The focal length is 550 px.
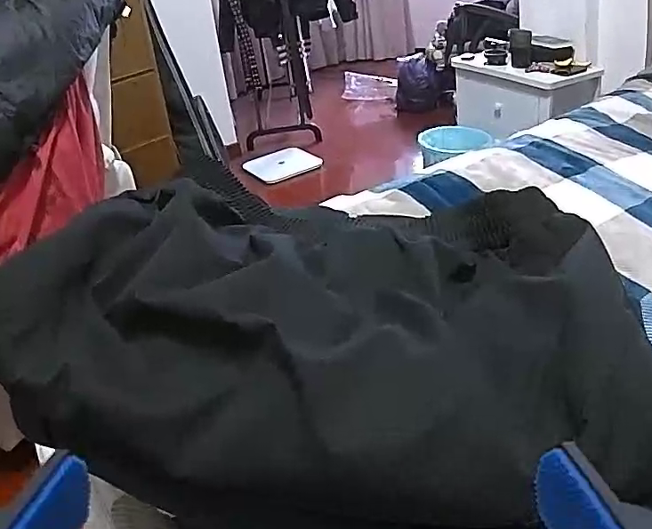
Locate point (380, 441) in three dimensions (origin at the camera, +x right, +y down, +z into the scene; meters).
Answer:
(0.030, 0.097, 0.289)

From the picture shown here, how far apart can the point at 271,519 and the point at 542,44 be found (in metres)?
1.95

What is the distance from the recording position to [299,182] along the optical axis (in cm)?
224.5

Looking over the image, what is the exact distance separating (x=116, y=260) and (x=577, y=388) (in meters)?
0.36

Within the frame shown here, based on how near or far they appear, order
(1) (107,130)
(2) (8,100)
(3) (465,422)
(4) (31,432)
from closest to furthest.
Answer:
1. (3) (465,422)
2. (4) (31,432)
3. (2) (8,100)
4. (1) (107,130)

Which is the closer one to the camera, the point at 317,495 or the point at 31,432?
the point at 317,495

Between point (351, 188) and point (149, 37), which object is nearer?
point (149, 37)

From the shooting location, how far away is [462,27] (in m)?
2.42

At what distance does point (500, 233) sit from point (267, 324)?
0.808ft

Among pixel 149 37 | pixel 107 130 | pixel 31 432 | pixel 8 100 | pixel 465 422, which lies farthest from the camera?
pixel 149 37

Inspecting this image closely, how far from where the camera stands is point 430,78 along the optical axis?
8.819 ft

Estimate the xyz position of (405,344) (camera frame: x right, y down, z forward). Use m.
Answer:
(0.049, 0.049, 0.332)

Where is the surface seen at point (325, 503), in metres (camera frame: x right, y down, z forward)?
(0.000, 0.139, 0.298)

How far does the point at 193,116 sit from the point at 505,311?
1.89m

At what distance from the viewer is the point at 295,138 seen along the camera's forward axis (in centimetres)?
267.4

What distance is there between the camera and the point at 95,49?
1.02 metres

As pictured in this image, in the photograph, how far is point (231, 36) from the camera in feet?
7.98

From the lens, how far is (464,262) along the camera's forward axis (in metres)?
0.45

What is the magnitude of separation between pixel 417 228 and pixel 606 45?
179.2 cm

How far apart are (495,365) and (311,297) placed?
0.13 meters

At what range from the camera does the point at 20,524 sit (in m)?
0.08

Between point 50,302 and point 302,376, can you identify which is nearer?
point 302,376

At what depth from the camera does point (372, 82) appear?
3.08 metres
